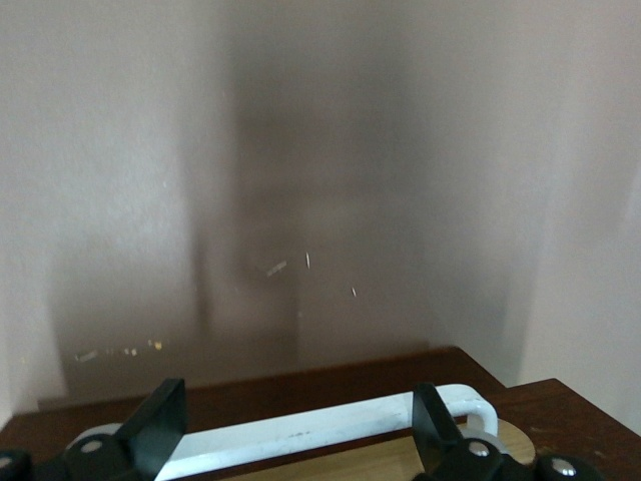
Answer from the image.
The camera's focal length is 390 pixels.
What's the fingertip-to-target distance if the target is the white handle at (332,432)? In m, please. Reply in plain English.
The straight-line distance between the gripper tips and the white handle at (332,432) is 0.021 m.

